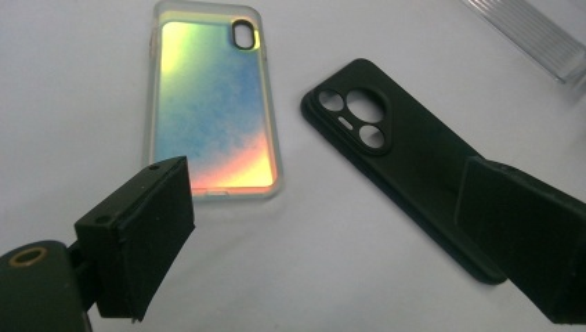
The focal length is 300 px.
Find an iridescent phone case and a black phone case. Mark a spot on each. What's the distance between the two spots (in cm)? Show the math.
Iridescent phone case: pixel (212, 121), depth ≈ 18.4 cm
Black phone case: pixel (413, 168), depth ≈ 19.2 cm
Offset across the image ≈ 13.0 cm
Depth offset = 19.2 − 18.4 = 0.8 cm
Straight-line distance = √(offset across the image² + depth offset²) = √(13.0² + 0.8²) = 13.0 cm
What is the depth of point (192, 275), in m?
0.144
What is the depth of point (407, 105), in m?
0.215
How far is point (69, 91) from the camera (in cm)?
17.1
